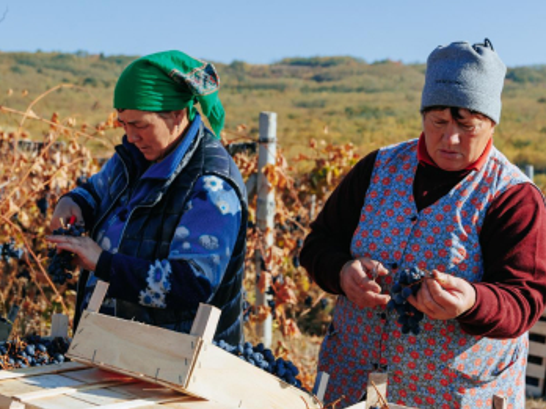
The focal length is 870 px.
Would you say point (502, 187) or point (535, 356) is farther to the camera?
point (535, 356)

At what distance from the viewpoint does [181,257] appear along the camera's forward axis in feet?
8.56

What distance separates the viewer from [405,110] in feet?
186

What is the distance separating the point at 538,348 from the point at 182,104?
5.90m

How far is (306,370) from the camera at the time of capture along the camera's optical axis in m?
7.47

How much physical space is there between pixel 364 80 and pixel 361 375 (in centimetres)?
7107

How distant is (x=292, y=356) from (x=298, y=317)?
2.24 metres

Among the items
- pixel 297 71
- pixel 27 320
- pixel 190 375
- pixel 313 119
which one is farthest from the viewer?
pixel 297 71

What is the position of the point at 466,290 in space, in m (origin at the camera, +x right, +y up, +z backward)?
(0.49, -0.22, -2.24)

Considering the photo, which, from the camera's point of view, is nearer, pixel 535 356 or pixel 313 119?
pixel 535 356

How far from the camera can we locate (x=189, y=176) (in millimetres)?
2747

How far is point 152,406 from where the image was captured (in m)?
2.00

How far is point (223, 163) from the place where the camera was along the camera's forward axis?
2.81 meters

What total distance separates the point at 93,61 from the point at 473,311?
217 feet

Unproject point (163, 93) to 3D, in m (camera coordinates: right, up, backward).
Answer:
(-0.34, 0.35, -2.72)

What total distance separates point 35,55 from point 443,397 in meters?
65.4

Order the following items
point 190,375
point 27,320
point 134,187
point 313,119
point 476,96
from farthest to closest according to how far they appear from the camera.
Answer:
point 313,119 → point 27,320 → point 134,187 → point 476,96 → point 190,375

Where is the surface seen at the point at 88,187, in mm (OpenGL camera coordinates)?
(-677, 64, -3165)

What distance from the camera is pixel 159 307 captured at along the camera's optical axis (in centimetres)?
269

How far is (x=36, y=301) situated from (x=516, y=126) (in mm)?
49488

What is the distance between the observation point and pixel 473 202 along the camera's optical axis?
8.20ft

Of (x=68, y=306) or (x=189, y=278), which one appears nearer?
(x=189, y=278)

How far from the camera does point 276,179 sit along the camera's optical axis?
587 cm
